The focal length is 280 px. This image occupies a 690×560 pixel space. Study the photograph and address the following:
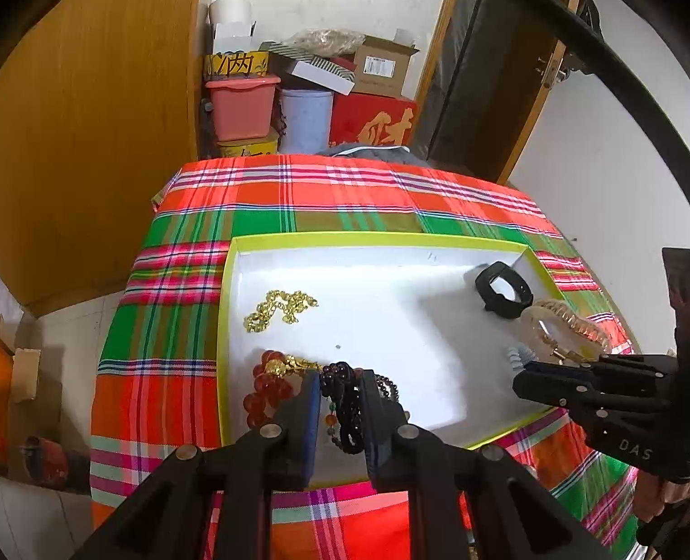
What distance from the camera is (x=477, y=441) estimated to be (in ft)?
0.448

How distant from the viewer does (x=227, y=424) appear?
0.103 metres

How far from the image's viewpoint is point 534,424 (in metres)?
0.150

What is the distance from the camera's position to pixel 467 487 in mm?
57

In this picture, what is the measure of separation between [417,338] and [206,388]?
0.456 feet

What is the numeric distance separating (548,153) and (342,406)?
2.066 metres

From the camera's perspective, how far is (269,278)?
192 millimetres

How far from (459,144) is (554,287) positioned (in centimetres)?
196.2

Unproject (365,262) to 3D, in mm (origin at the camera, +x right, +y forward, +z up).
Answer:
(15, 214, 14)

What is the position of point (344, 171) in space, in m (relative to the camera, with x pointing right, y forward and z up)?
(0.000, 0.328, 0.136)

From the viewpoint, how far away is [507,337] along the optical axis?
198 mm

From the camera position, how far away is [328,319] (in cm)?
18.0

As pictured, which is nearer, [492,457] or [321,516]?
[492,457]

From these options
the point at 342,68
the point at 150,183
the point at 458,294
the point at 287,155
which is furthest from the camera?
the point at 342,68

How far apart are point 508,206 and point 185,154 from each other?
654 mm

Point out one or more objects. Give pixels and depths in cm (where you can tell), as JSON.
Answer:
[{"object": "pink tub", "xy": [239, 109], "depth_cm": 66.8}, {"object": "dark bead bracelet", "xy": [344, 409]}, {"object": "blue-grey spiral hair tie", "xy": [515, 357]}, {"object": "red bead bracelet", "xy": [264, 396]}, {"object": "black wristband", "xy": [502, 294]}, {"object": "gold chain", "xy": [280, 303]}]

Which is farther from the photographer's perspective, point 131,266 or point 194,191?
point 131,266

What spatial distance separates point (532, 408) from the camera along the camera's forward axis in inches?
6.17
